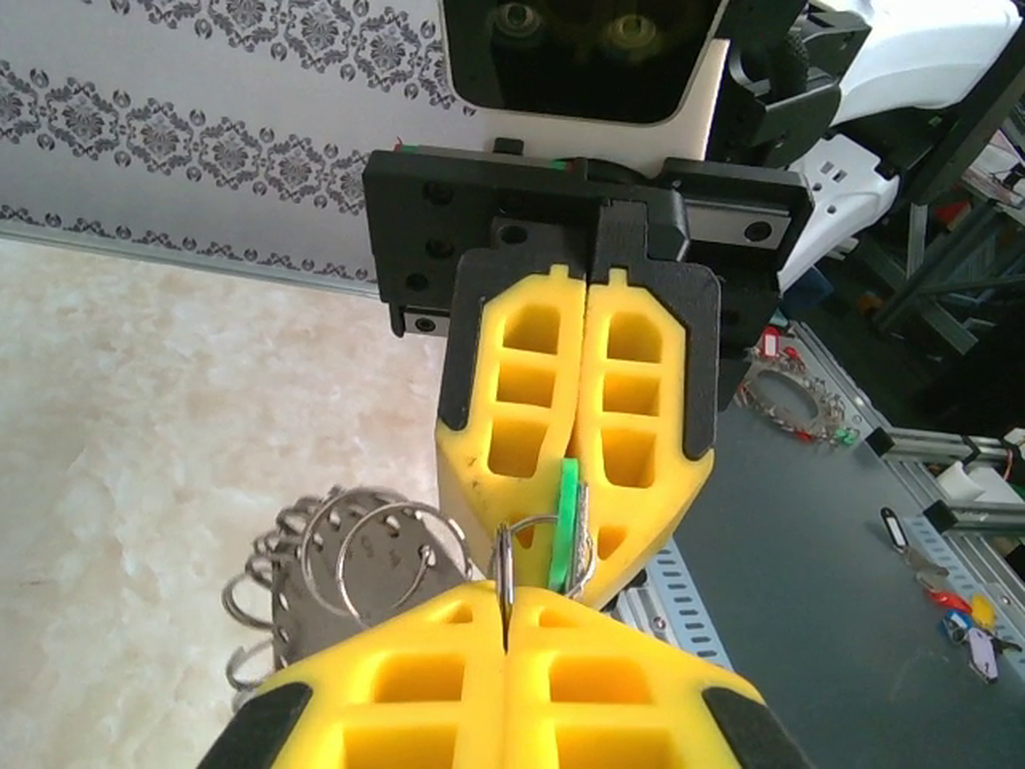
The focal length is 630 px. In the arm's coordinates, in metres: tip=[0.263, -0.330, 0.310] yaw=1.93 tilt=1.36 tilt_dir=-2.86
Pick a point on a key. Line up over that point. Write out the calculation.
Key: pixel (562, 526)
Spot straight below the gripper: below the image
Offset right in the image ≈ 0.007 m
Offset up in the image ≈ 0.014 m
Image right, in the arm's axes = (cos(yaw), sin(yaw)) = (cos(1.93), sin(1.93)) = (-0.352, 0.936)
Image up, in the arm's axes = (-sin(yaw), cos(yaw)) = (-0.936, -0.352)
Move = offset right · image right + offset up · image up = 0.007 · (-0.352, 0.936) + 0.014 · (-0.936, -0.352) = (-0.016, 0.002) m
Target = tip + move = (0.263, -0.330) + (-0.016, 0.002) = (0.247, -0.328) m
Distance to move = √((-0.016)² + 0.002²) = 0.016 m
Lined up already (within 0.02 m)? 0.016 < 0.02, so yes
